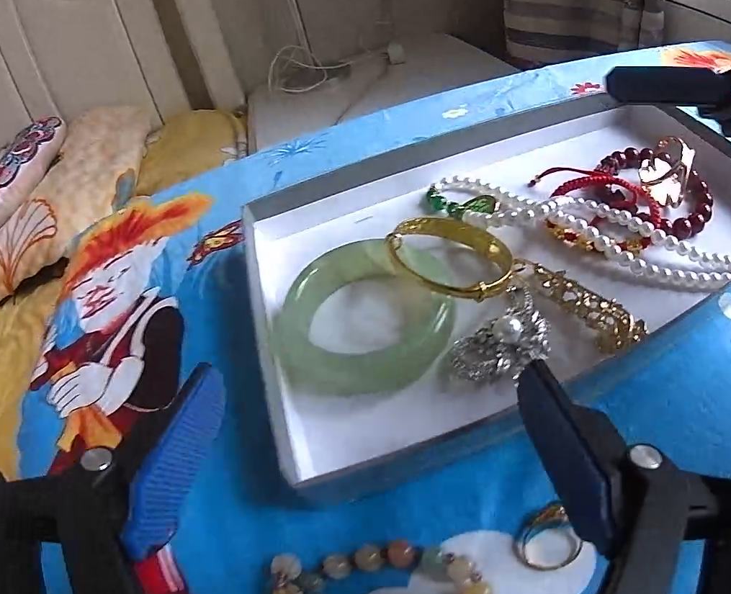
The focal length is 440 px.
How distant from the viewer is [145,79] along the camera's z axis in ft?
2.702

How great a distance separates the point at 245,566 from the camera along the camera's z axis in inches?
5.64

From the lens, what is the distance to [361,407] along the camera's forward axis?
179mm

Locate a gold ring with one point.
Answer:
[550, 543]

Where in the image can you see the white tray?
(300, 441)

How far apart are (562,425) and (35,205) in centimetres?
81.0

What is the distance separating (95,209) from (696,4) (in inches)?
39.53

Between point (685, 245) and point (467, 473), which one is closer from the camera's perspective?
point (467, 473)

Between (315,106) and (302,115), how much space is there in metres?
0.035

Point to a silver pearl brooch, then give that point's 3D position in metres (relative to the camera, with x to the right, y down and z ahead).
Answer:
(499, 345), at (0.054, 0.020, 0.174)

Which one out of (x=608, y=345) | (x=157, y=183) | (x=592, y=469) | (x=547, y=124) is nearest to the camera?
(x=592, y=469)

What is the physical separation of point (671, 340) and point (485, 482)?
9.4cm

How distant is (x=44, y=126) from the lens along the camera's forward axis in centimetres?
67.2

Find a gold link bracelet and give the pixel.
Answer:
[585, 304]

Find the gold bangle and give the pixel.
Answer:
(449, 258)

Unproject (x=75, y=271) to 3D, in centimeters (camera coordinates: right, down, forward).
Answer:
(-23.1, -1.5, 29.9)

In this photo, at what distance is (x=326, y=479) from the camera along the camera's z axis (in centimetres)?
13.2

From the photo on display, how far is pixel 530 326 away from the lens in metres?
0.177

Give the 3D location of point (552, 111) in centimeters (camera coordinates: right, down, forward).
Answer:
(12.4, -12.1, 25.7)

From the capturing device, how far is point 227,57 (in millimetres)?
836

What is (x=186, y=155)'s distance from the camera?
749 mm

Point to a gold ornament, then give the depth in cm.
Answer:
(665, 164), 21.0 cm

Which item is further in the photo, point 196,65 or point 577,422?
point 196,65
